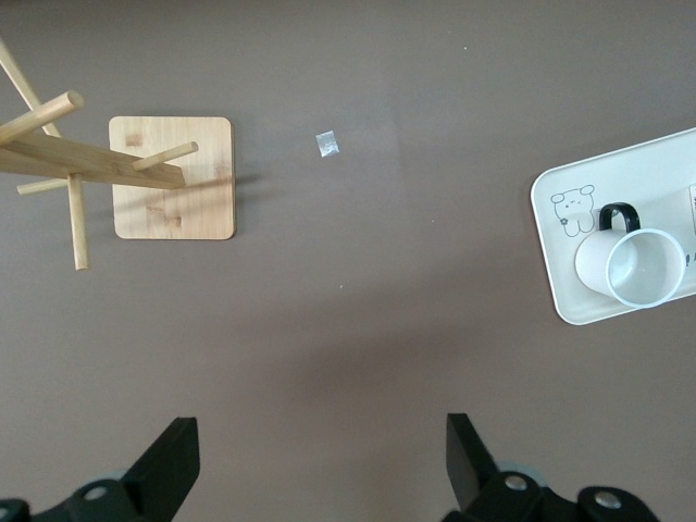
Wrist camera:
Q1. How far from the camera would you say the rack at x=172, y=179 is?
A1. approximately 20.4 in

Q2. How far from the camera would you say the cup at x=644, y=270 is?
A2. approximately 22.3 in

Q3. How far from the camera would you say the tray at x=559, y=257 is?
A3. approximately 22.6 in

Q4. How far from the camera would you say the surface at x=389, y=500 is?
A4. approximately 24.2 in

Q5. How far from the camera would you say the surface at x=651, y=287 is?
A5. approximately 21.3 in

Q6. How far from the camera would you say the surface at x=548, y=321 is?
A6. approximately 23.0 in

